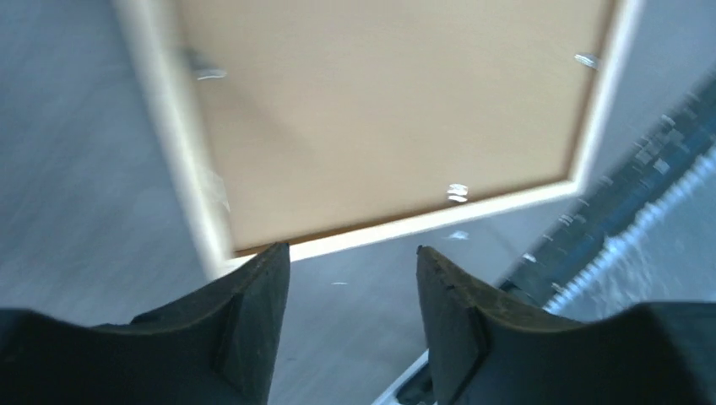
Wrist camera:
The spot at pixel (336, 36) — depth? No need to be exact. 227 millimetres.
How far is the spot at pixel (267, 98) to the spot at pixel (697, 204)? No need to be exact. 545 millimetres.
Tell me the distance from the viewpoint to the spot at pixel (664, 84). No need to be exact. 343 millimetres.
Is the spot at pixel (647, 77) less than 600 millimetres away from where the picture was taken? Yes.
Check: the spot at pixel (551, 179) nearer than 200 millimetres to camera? No.
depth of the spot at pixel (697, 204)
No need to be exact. 460 millimetres.
